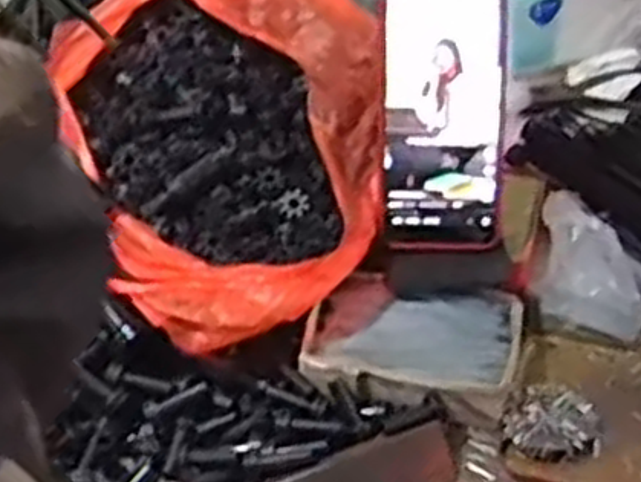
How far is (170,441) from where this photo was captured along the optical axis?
0.618 m

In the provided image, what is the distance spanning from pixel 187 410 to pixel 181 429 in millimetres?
12

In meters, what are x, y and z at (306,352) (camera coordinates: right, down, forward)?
(-0.008, 0.068, 0.633)

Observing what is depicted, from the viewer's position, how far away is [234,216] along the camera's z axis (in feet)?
2.198

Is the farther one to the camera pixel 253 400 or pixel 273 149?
pixel 273 149

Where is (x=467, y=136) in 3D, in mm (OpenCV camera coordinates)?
(92, -65, 654)

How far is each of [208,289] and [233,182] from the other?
0.089m

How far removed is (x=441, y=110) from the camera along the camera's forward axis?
25.55 inches

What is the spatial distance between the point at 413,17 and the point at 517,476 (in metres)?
0.280

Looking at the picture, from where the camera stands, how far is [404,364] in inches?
24.88

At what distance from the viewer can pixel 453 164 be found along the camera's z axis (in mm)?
655

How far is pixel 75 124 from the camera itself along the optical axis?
66.5 cm

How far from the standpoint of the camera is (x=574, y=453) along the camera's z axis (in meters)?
0.609

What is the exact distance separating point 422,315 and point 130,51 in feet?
0.876

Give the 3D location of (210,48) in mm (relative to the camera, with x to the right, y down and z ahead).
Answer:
(-75, -131, 715)

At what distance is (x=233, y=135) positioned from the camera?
27.53 inches

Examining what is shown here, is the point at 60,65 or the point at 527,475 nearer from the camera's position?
the point at 527,475

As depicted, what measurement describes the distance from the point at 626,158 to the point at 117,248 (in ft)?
1.255

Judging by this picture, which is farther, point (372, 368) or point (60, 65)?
point (60, 65)

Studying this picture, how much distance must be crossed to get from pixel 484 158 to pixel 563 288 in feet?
0.328

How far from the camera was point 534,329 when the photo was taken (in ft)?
2.232
